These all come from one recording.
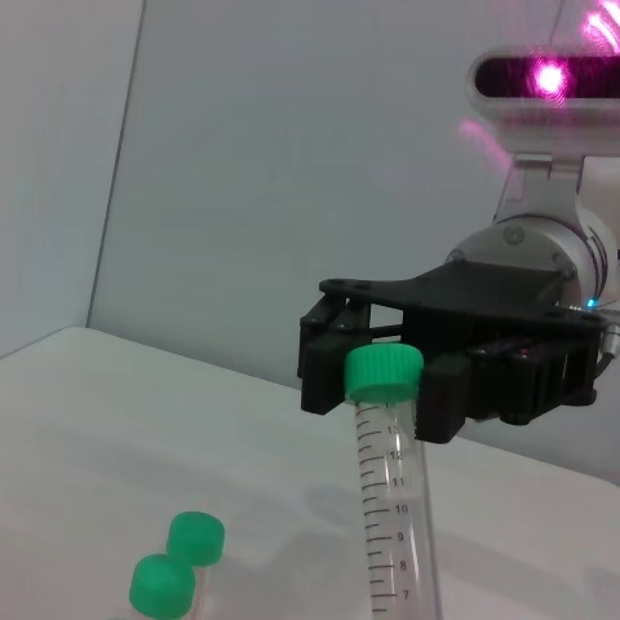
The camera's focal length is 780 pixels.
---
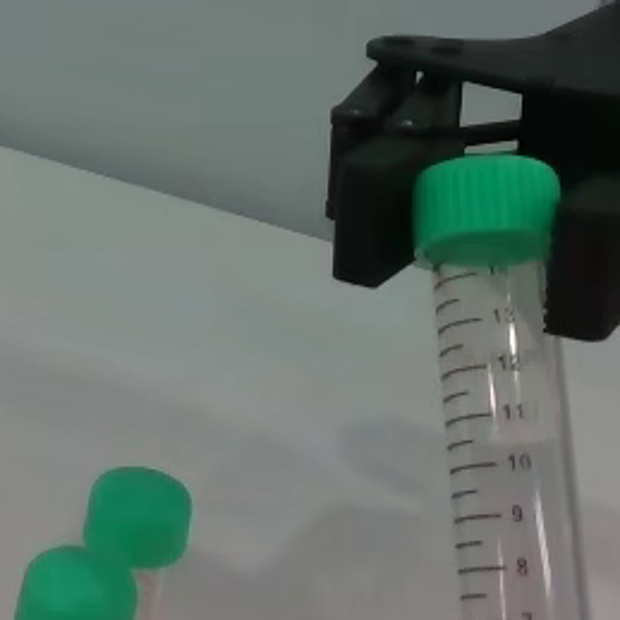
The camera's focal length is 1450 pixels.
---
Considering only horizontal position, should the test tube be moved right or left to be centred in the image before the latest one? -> Right.
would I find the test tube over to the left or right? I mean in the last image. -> Left.
